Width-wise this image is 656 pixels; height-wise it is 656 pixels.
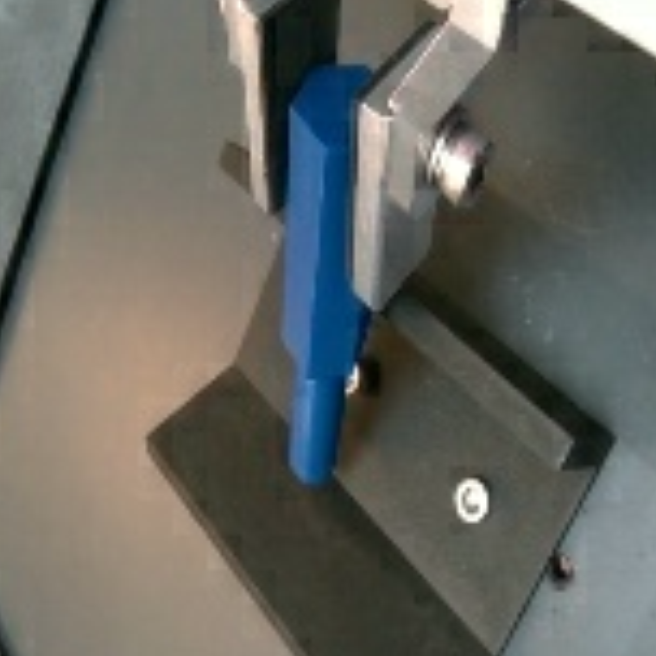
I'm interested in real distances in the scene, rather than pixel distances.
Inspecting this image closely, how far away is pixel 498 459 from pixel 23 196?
10.01 inches

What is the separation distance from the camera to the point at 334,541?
211 millimetres

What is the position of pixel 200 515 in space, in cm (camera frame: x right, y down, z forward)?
(-4.2, 4.6, 21.6)

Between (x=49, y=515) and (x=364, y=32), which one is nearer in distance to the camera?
(x=364, y=32)

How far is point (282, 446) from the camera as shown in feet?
0.759

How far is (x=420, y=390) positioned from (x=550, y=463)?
0.219 ft

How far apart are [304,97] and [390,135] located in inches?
1.37

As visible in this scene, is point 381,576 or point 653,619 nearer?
point 653,619

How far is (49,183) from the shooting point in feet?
1.103

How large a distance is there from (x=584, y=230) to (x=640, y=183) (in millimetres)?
17

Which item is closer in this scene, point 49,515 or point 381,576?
point 381,576

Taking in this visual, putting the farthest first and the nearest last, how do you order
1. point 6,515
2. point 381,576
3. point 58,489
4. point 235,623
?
1. point 6,515
2. point 58,489
3. point 235,623
4. point 381,576

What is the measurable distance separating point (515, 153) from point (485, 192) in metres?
0.012

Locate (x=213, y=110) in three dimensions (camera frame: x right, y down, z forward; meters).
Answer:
(-0.047, -0.067, 0.278)

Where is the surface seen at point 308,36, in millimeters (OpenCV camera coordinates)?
(-4, -44, 136)

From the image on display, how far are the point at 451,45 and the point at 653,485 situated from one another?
0.117 metres

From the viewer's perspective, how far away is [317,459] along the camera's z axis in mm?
196

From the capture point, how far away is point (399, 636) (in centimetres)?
19.5

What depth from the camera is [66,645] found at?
0.304 metres

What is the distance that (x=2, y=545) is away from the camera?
33.7 centimetres

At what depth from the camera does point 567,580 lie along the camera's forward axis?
0.622 ft

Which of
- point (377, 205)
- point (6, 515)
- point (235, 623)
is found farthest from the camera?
point (6, 515)

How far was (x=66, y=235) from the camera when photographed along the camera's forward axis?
32.5 centimetres
